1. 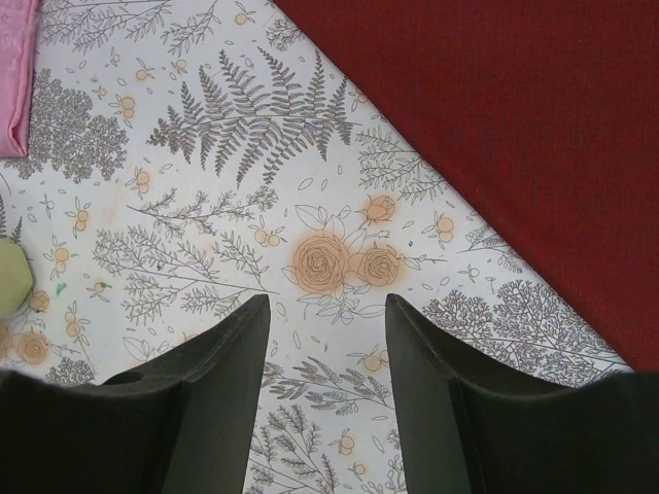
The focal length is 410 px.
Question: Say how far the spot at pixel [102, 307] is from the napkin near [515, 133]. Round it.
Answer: They're about 33cm apart.

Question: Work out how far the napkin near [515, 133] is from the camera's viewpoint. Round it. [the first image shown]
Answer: Looks like 26cm.

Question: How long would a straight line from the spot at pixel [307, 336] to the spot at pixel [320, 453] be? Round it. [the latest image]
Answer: That's roughly 9cm.

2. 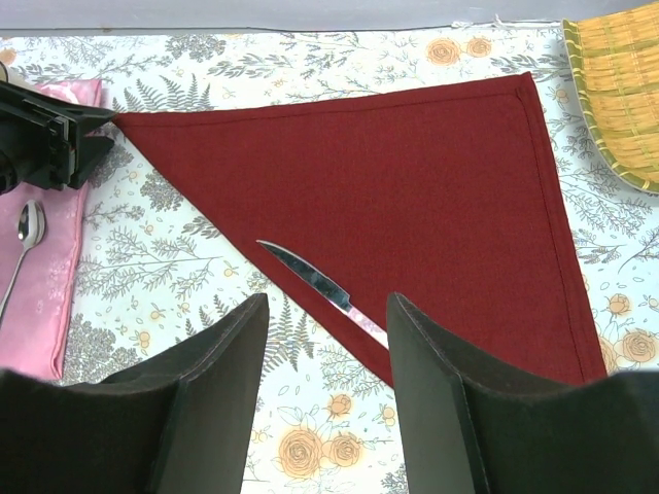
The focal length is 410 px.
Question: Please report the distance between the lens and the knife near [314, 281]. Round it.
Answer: Close to 40cm.

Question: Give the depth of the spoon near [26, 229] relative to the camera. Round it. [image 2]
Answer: It's roughly 44cm from the lens.

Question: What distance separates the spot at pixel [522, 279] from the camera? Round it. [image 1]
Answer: Depth: 26cm.

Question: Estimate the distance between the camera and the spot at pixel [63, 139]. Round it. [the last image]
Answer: Its depth is about 38cm.

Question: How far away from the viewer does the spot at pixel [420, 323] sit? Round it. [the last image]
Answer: Estimated at 11cm.

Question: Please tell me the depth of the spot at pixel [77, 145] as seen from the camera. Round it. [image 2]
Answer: I'd say 39cm.

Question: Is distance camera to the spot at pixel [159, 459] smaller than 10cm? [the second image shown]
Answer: Yes.

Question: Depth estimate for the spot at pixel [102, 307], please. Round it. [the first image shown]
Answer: The spot at pixel [102, 307] sits about 32cm away.

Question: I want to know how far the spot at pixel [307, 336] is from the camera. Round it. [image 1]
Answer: It's roughly 29cm from the lens.

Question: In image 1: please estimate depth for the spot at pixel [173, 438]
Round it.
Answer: The camera is 6cm from the spot at pixel [173, 438].

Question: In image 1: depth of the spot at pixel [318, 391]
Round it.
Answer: The spot at pixel [318, 391] sits about 29cm away.

